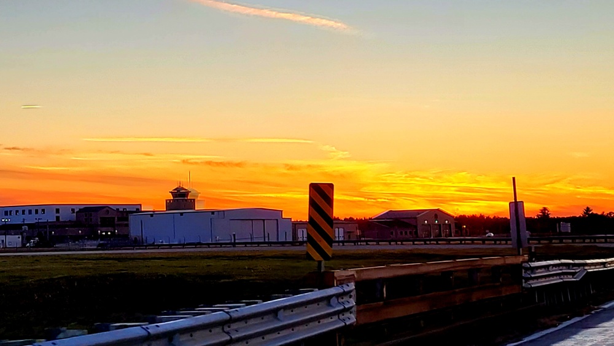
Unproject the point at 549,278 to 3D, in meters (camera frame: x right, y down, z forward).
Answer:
(5.03, 2.18, 17.05)

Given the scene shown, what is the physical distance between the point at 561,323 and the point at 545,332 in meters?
1.56

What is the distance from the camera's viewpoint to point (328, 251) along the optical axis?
35.7 ft

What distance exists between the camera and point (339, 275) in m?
9.80

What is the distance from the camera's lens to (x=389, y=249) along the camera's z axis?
217ft

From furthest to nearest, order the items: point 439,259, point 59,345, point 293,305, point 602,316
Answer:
point 439,259
point 602,316
point 293,305
point 59,345

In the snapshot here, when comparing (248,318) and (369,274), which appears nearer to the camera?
(248,318)

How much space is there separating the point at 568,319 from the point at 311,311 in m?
8.18

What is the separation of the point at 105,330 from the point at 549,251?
51.8m

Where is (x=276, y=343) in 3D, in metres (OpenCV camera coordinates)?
(-0.30, 1.68, 8.09)

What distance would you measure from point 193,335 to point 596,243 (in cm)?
6358

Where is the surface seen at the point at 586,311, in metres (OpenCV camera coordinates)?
(5.72, 2.85, 16.83)

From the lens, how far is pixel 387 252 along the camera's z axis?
193 ft

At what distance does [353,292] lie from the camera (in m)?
9.98

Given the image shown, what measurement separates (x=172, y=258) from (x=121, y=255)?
11592mm

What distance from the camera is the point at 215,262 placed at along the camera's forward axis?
47.7 m

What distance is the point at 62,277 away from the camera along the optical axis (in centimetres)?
3162

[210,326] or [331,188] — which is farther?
[331,188]

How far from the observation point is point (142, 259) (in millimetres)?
58531

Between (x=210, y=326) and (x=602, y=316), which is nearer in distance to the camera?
(x=210, y=326)

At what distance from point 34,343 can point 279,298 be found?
11.3 ft

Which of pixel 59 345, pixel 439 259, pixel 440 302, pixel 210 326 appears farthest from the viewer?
pixel 439 259

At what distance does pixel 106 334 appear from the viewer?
19.3 ft
